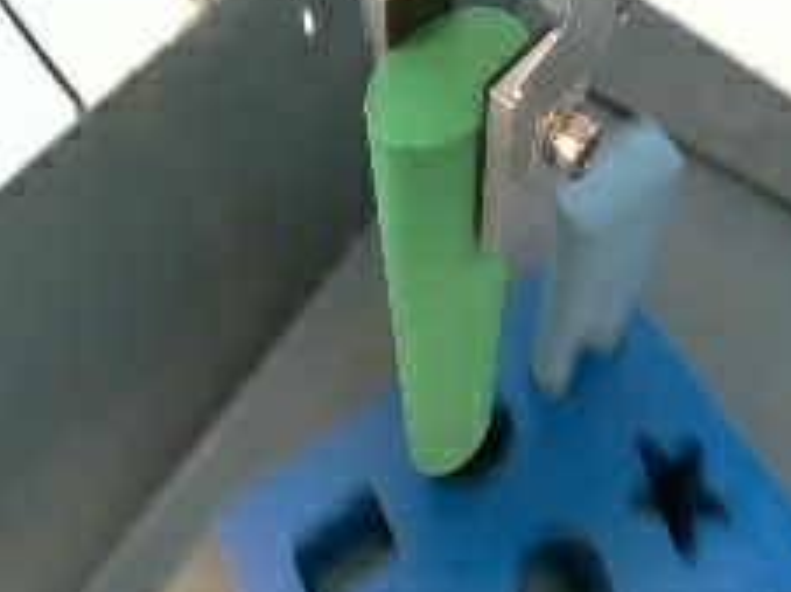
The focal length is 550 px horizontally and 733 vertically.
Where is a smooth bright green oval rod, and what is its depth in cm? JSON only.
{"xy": [428, 99], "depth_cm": 12.2}
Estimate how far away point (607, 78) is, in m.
0.436
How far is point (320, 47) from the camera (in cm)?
32.8
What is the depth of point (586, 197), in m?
0.203
